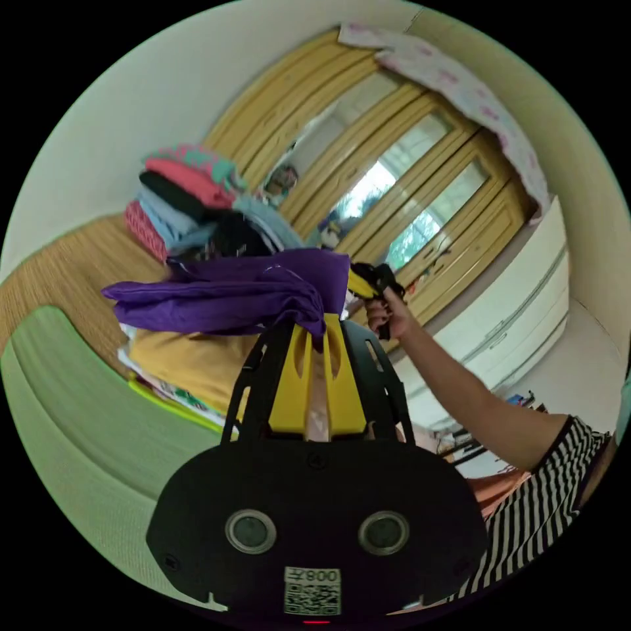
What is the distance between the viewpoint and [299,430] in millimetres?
62

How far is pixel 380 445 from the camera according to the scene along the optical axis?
0.164 ft

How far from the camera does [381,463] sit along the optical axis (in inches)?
1.76

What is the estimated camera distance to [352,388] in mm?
77

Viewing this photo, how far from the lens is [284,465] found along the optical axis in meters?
0.04

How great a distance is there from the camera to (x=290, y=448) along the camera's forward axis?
50 millimetres

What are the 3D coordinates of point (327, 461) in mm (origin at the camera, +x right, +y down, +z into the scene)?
(3, 42, 47)

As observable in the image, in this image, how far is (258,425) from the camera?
0.06 meters

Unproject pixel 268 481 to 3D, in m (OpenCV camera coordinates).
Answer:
(-0.014, 0.046, 0.041)

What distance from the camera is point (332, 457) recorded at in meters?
0.05

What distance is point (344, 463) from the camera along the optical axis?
0.05 metres

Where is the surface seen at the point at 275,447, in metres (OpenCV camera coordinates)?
(-0.014, 0.040, 0.050)
